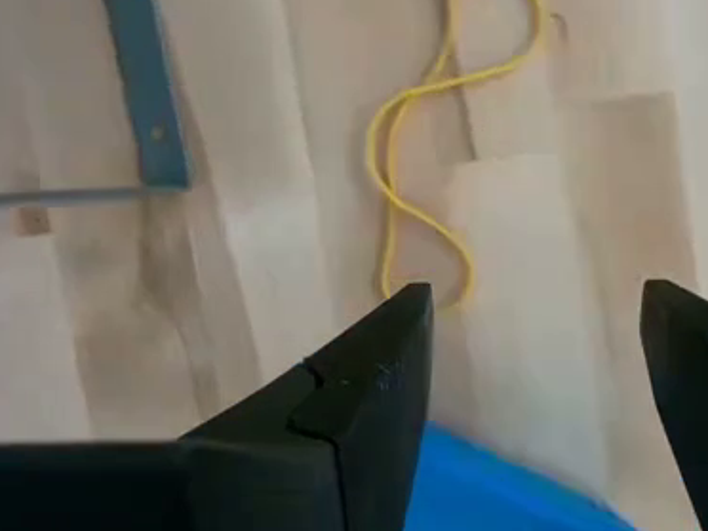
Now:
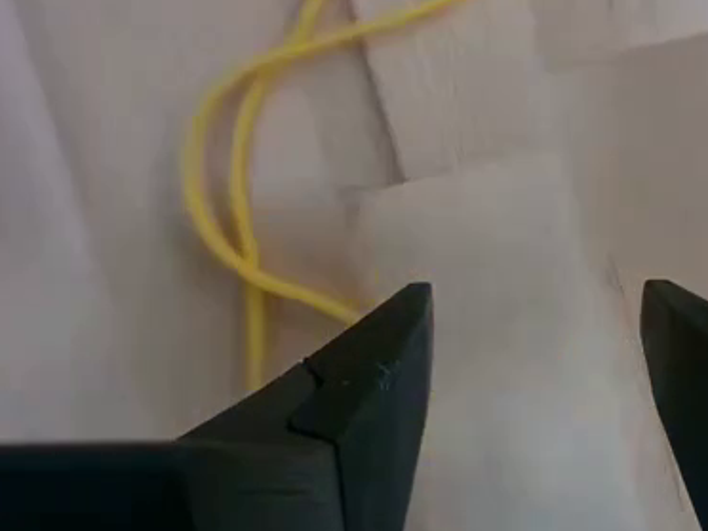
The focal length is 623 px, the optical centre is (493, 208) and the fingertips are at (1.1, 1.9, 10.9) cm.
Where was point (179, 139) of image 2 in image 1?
[365, 128]
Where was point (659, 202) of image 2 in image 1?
[613, 186]
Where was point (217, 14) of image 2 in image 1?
[390, 67]
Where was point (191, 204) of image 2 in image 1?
[368, 161]
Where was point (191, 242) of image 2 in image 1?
[365, 179]
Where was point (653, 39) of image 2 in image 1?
[618, 96]
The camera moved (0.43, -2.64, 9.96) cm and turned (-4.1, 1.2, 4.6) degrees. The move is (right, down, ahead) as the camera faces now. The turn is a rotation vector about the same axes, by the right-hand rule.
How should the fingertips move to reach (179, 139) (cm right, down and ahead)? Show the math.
Match in image 1: (365, 128)
Lens distortion: small
Corrected for the turn = (365, 128) rotated by (4.1, -1.2, -4.6) degrees = (342, 93)
Shift in x = 342 - 179 = 163 px
Pixels from centre = 342 - 493 = -151 px
Depth = (focal length · move right - pixels from centre · move ahead) / shift = (623 · 0.43 - (-151) · 9.96) / 163 = (267.89 - (-1503.96)) / 163 = 1771.85 / 163 = 10.9 cm
Right of the camera = (x - centre x) · depth / focal length = (179 - 493) · 10.9 / 623 = -5.5 cm
Down from the camera = (y - centre y) · depth / focal length = (139 - 208) · 10.9 / 623 = -1.2 cm
From the fingertips = (right, down, depth) - fingertips = (-5.5, -1.2, 10.9) - (1.1, 1.9, 10.9) = (-6.6, -3.1, 0.0) cm
Between the fingers? no
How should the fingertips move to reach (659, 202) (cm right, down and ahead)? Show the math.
Match in image 1: (613, 186)
Lens distortion: small
Corrected for the turn = (613, 186) rotated by (4.1, -1.2, -4.6) degrees = (596, 132)
Shift in y = 132 - 202 = -70 px
Pixels from centre = 132 - 208 = -76 px
Depth = (focal length · move down - pixels from centre · move ahead) / shift = (623 · (-2.64) - (-76) · 9.96) / (-70) = (-1644.72 - (-756.96)) / (-70) = -887.76 / (-70) = 12.7 cm
Right of the camera = (x - centre x) · depth / focal length = (659 - 493) · 12.7 / 623 = 3.4 cm
Down from the camera = (y - centre y) · depth / focal length = (202 - 208) · 12.7 / 623 = -0.1 cm
From the fingertips = (right, down, depth) - fingertips = (3.4, -0.1, 12.7) - (1.1, 1.9, 10.9) = (2.3, -2.0, 1.8) cm
Between the fingers? no
